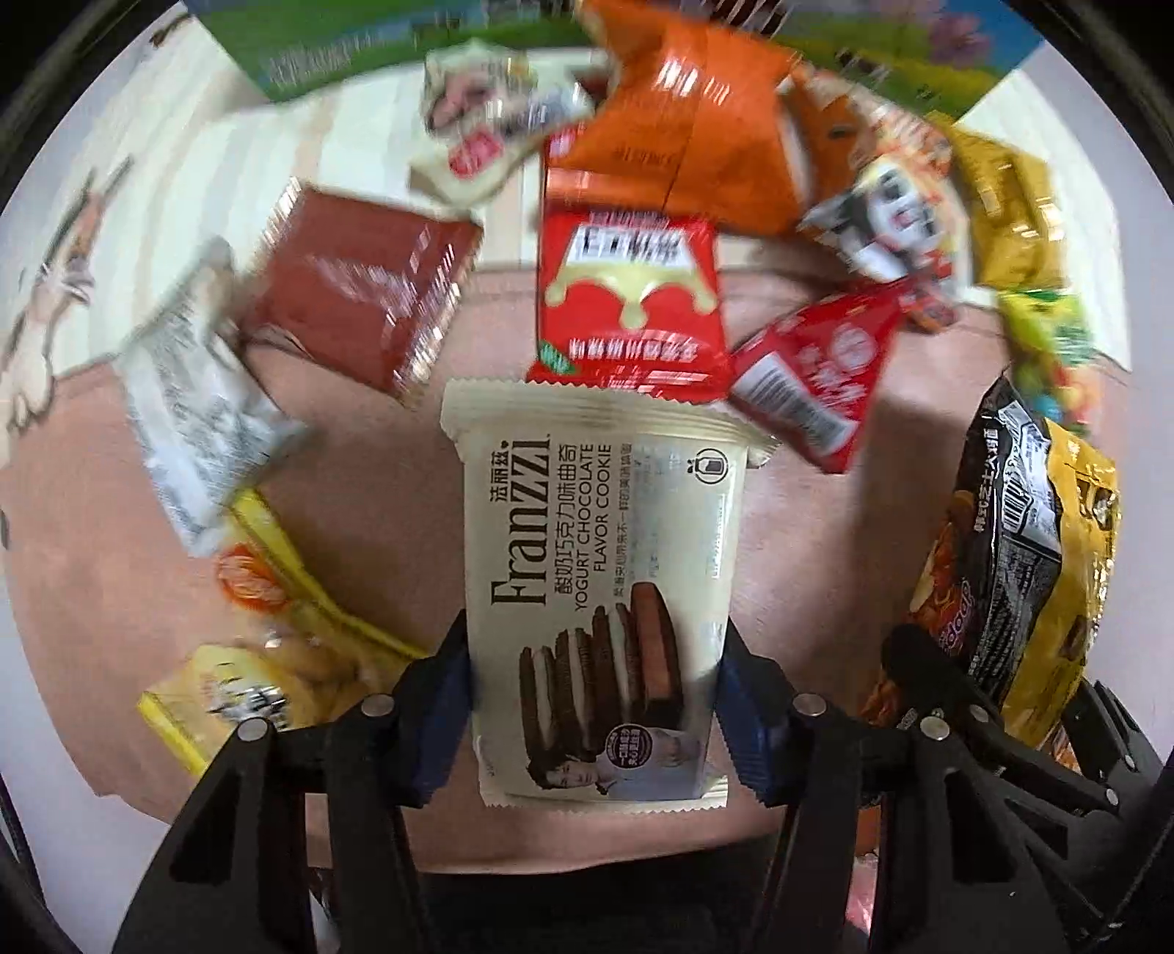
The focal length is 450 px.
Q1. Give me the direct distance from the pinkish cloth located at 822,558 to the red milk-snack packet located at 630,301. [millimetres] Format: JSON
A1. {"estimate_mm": 137}

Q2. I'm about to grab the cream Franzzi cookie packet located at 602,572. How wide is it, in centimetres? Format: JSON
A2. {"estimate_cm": 6.0}

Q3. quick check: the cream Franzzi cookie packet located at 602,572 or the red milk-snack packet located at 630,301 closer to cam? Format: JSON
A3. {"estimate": "cream Franzzi cookie packet"}

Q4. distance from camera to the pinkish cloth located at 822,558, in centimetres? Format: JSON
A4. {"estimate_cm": 18.3}

